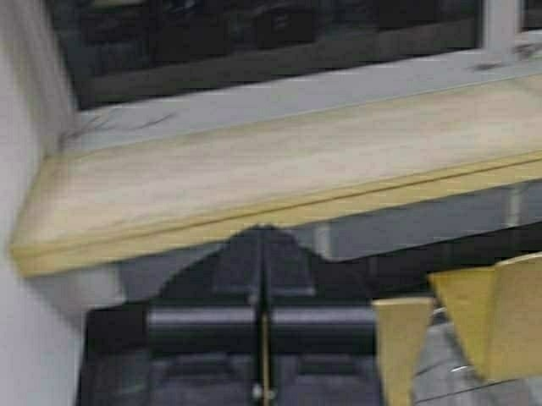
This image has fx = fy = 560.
How far would I have to move to get from the surface at (270, 120) to the white wall @ (21, 168) in a straight line, in meters? My estimate is 0.75 m.
Along the optical axis, what's the offset from the surface at (41, 267) to the surface at (73, 359), in meters? Something like 0.31 m.
Please compute the straight-line distance between the surface at (115, 65) and the surface at (41, 267). Answer in meters. ~0.76 m
From where this photo was taken, how far away is the white wall @ (21, 168), in meters? It's about 1.43 m away.
Along the viewing direction, how far away is the surface at (513, 92), in meters? Roughly 1.73 m from the viewpoint.
how far apart the surface at (513, 92) and the surface at (116, 54)
Answer in meters. Roughly 1.23 m in a straight line.
Is the surface at (270, 120) less than 1.4 m away from where the picture was taken? No.
